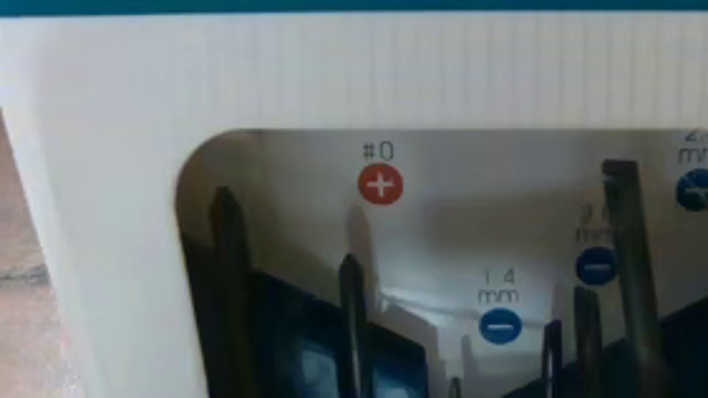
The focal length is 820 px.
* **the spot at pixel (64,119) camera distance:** 0.06 m.
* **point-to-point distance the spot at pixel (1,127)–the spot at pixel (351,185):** 0.04 m.
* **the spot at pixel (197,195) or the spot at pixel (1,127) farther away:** The spot at pixel (1,127).
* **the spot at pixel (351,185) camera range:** 0.07 m.
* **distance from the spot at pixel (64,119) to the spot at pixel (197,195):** 0.01 m.
